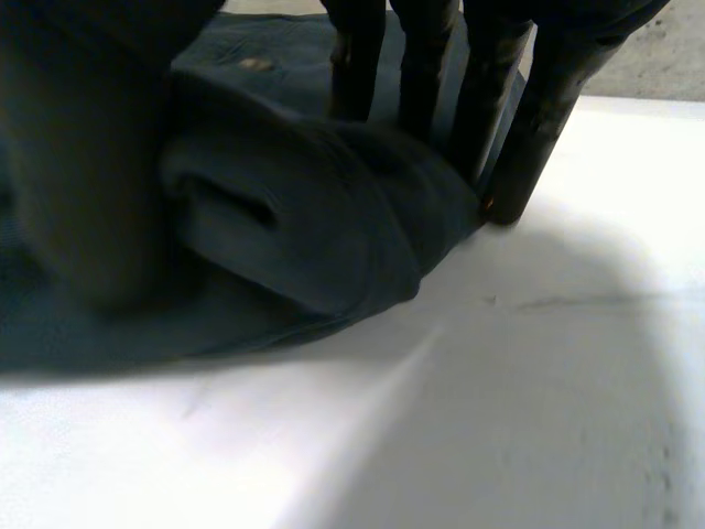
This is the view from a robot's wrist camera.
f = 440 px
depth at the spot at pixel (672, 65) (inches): 18.7
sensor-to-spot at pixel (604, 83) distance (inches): 20.3
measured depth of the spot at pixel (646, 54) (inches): 19.1
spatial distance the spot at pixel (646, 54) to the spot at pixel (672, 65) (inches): 1.2
